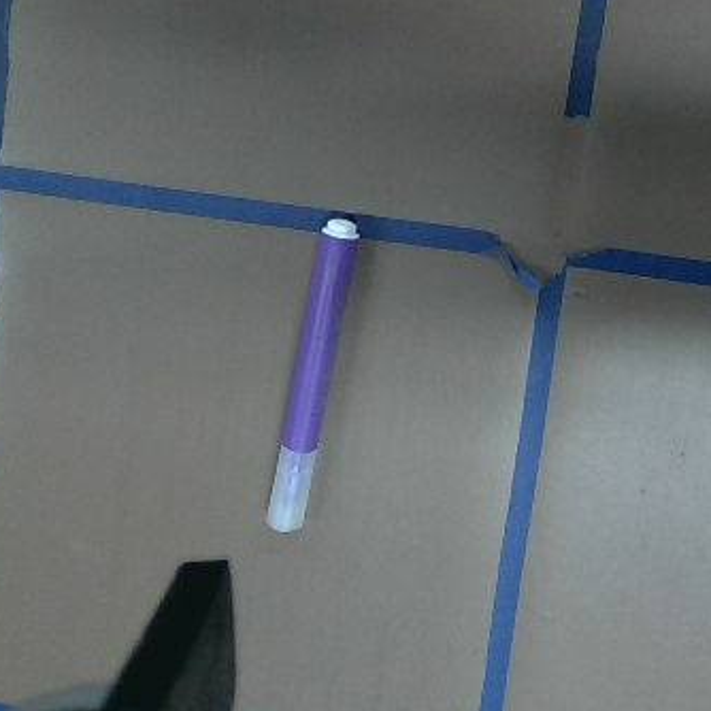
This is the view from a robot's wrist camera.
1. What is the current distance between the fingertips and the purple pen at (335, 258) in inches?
About 9.8 inches
